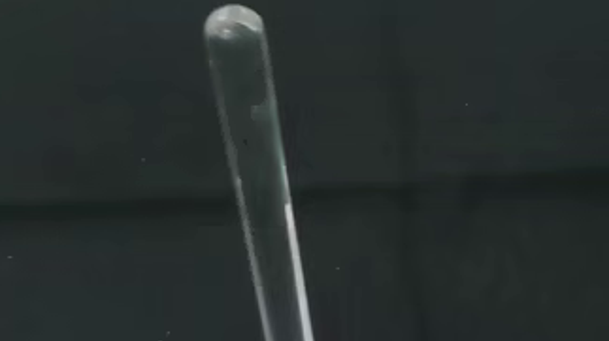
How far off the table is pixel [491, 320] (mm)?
about 0 mm
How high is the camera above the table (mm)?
about 338 mm
